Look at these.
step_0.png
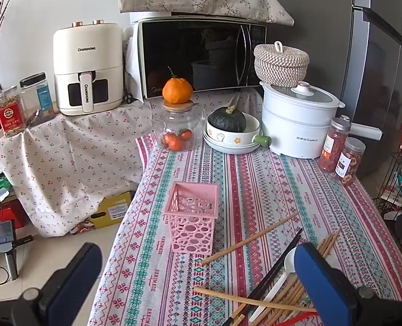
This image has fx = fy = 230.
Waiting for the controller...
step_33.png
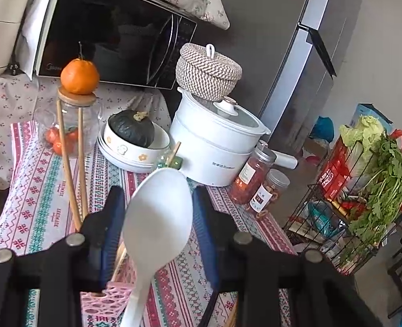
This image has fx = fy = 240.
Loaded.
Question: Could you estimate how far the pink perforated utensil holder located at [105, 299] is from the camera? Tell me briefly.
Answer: Maybe 8.4 inches.

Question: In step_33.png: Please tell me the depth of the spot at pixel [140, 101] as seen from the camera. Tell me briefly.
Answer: 29.5 inches or so.

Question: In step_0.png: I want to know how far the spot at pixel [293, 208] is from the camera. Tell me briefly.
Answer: About 18.1 inches.

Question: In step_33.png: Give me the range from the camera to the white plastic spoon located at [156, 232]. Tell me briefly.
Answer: 5.0 inches, roughly.

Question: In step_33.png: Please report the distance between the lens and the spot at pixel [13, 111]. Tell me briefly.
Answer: Maybe 17.9 inches.

